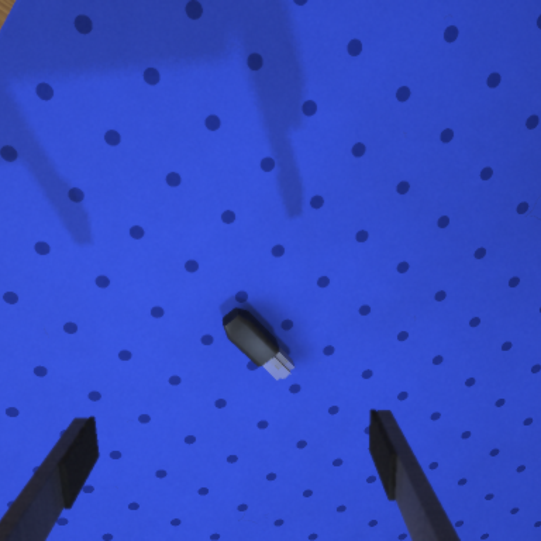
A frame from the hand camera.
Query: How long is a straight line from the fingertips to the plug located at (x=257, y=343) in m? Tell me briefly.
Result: The fingertips are 0.079 m from the plug located at (x=257, y=343).
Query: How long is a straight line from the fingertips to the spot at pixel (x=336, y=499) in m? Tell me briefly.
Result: The fingertips are 0.187 m from the spot at pixel (x=336, y=499).
